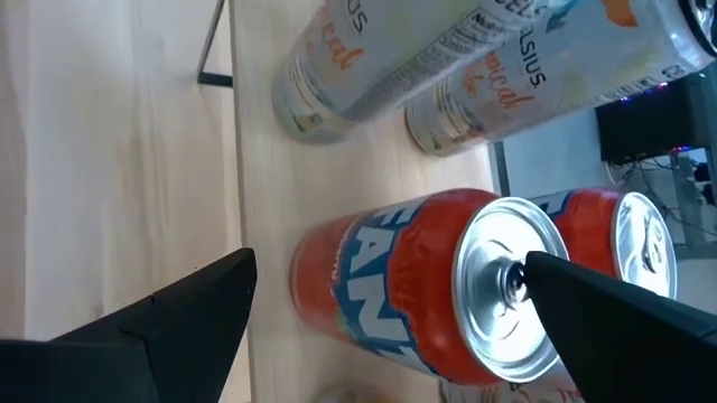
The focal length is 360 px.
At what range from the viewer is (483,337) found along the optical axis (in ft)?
0.315

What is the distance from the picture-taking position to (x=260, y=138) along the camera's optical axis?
0.655ft

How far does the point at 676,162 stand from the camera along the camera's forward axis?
2.462m

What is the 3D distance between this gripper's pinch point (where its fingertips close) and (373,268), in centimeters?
1.1

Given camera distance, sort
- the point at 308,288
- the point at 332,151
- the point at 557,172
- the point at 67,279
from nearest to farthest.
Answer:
the point at 308,288
the point at 332,151
the point at 67,279
the point at 557,172

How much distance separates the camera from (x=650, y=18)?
5.13 inches

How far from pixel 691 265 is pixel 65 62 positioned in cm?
406.0

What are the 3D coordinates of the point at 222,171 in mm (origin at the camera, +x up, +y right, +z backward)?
(27, -130, -328)

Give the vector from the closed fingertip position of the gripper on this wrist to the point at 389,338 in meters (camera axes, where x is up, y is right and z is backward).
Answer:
(-0.025, -0.003, -0.004)

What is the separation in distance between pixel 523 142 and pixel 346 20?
2108 mm

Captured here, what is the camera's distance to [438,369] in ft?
0.341

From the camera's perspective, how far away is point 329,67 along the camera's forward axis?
14.7 centimetres

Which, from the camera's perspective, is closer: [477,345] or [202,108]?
[477,345]

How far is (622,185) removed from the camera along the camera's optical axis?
8.305 ft

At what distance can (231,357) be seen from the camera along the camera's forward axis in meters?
0.089

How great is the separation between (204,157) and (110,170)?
71mm

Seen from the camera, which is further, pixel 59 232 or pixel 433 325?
pixel 59 232

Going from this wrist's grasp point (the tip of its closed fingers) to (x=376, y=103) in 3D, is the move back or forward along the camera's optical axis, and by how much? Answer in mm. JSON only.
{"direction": "forward", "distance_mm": 49}

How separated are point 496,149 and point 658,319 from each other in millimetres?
1953

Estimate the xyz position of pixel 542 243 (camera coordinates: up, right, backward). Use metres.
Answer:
(-0.014, 0.057, -0.117)

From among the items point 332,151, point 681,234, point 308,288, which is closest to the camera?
point 308,288

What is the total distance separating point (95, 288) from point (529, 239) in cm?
30.2

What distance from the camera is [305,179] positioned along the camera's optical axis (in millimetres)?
209

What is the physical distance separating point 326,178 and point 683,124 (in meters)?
2.718

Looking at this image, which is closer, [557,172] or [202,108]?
[202,108]

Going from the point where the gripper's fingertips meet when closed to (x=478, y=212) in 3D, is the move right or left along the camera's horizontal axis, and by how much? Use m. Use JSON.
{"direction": "right", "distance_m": 0.021}

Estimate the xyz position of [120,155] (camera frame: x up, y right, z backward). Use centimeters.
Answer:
(3.7, -19.7, -28.8)
